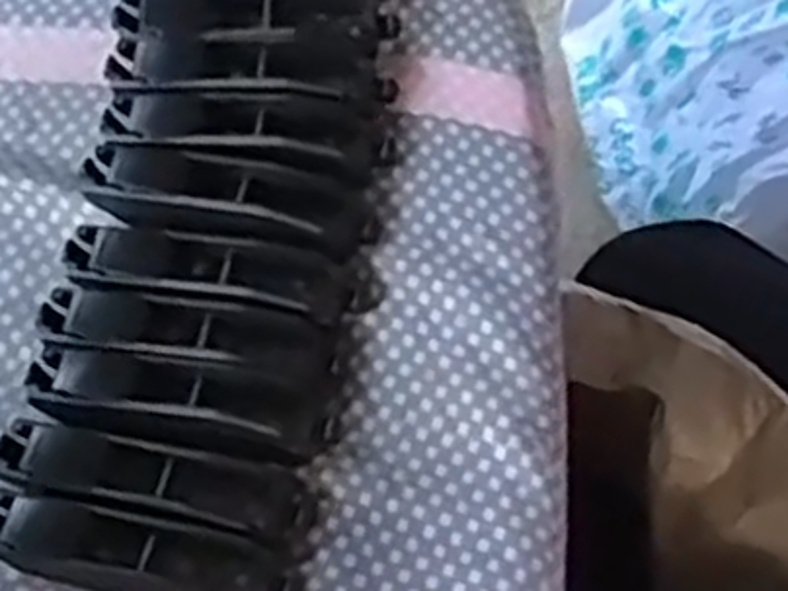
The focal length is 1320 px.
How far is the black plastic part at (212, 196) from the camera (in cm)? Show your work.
Edge pixels: (87, 172), (375, 220)
Actual span: about 7.6 cm
Span in the image = sqrt((375 - 87)^2 + (220 - 172)^2) = 292 px
Distance from the camera = focal length * actual span / span in the image = 1320 * 7.6 / 292 = 34.4 cm
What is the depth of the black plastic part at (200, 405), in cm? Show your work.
Edge pixels: (26, 376), (333, 435)
Actual span: about 7.6 cm
Span in the image = sqrt((333 - 26)^2 + (435 - 376)^2) = 313 px
Distance from the camera = focal length * actual span / span in the image = 1320 * 7.6 / 313 = 32.1 cm
